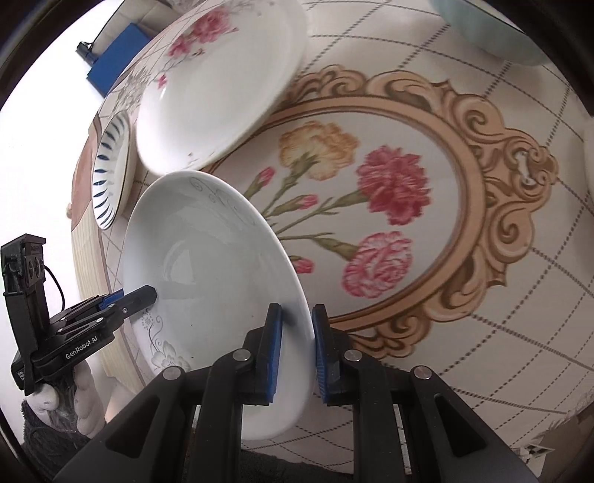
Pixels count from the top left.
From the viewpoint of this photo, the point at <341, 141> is 12cm away.
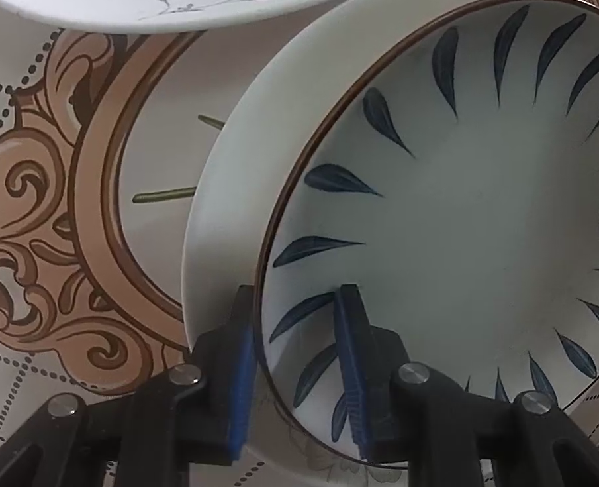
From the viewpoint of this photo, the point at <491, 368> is 15cm away.
